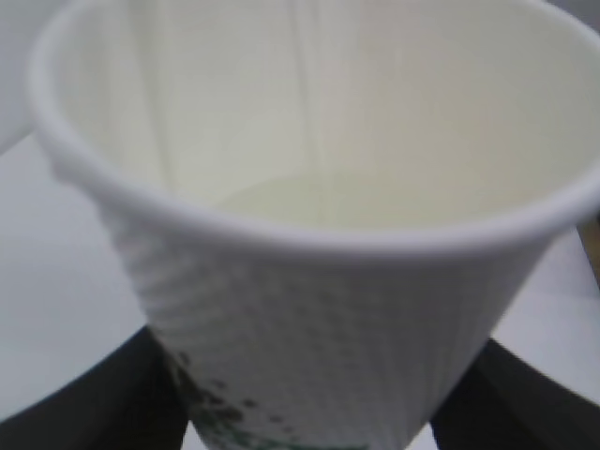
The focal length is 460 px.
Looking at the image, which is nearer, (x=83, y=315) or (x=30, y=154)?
(x=83, y=315)

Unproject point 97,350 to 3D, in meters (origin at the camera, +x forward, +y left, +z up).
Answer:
(0.306, 0.133, -0.092)

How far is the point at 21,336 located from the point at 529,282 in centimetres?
36.5

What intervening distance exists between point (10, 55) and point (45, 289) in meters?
0.34

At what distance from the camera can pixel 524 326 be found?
12.51 inches

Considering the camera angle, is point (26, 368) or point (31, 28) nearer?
point (26, 368)

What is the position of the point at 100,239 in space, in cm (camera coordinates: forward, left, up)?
(39.3, 16.9, -2.5)

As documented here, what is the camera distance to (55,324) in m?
0.32

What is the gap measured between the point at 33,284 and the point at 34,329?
1.83 inches

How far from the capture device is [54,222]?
41.3 cm

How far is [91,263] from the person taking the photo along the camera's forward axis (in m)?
0.37

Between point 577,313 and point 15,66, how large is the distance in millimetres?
629

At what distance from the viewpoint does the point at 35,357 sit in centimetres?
30.2

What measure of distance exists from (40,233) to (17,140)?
0.637 ft

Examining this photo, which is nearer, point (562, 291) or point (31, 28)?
point (562, 291)

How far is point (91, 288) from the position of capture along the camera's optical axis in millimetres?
349

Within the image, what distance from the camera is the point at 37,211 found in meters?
0.42

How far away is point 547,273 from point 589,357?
0.07 m

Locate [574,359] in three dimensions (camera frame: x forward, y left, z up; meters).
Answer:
(0.297, -0.175, -0.096)

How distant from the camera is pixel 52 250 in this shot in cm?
38.3

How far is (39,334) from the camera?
0.32 m
